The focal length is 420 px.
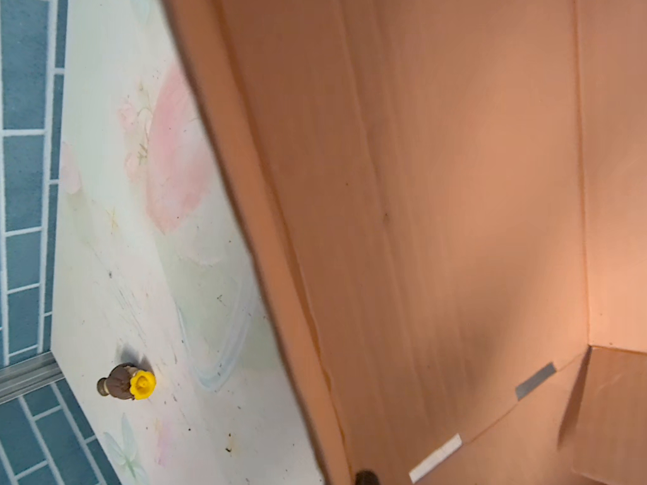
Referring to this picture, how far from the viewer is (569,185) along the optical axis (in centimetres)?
13.5

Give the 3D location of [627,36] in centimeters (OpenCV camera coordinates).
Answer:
(8.9, -5.6, 11.9)

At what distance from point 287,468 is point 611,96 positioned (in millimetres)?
283

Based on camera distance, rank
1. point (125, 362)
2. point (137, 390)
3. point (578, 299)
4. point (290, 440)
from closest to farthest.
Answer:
point (578, 299)
point (290, 440)
point (137, 390)
point (125, 362)

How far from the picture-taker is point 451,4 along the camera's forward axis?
104mm

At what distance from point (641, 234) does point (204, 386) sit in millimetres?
326

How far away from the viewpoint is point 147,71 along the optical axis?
322 mm

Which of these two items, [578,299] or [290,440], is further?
[290,440]

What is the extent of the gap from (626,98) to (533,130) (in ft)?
0.100

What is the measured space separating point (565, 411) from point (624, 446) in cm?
2.0

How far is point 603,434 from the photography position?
0.138m

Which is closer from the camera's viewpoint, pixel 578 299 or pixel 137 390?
pixel 578 299

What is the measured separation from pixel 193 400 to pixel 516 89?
1.160ft

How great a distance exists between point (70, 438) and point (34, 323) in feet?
0.531

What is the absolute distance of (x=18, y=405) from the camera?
2.080 ft

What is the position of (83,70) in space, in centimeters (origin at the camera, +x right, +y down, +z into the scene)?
(-21.1, -14.1, 39.0)

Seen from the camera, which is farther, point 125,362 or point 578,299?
point 125,362

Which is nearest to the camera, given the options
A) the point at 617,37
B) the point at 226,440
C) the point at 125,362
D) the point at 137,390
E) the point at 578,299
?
the point at 617,37

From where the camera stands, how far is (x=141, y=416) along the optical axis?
0.468m

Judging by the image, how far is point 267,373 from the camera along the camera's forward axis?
294mm

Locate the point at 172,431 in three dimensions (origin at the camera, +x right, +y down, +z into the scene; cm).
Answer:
(-14.5, 17.1, 42.1)

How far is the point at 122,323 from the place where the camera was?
449 mm

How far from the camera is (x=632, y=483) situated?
12.7cm
